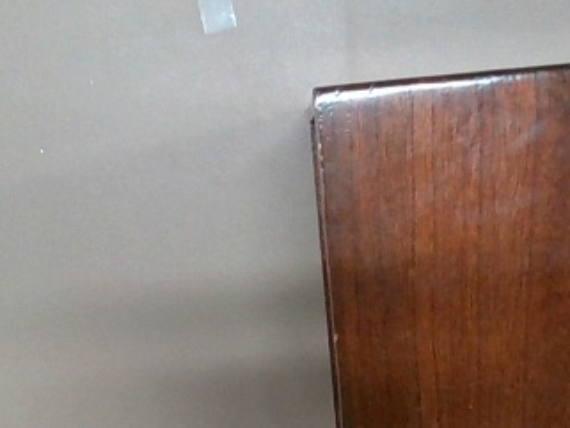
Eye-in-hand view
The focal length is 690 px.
### When you look at this picture and think about how far things are from the camera, which would you say is nearer, the spot at pixel 148,414 or the spot at pixel 464,311?
spot at pixel 464,311

### Measure the spot at pixel 182,20 to the spot at pixel 48,214, straight line. Use centimeters. Digits only.
17.4

### Find the distance between the spot at pixel 396,286 and the spot at pixel 189,301. Use centimeters. Digits only.
24.9

### Give me the depth of the spot at pixel 182,20. Use centimeters. Digits only.
50.3

### Quick one: the spot at pixel 189,301 nearer the lens than the spot at pixel 396,286?
No

### is the spot at pixel 384,363 nearer to camera compared to the spot at pixel 48,214
Yes

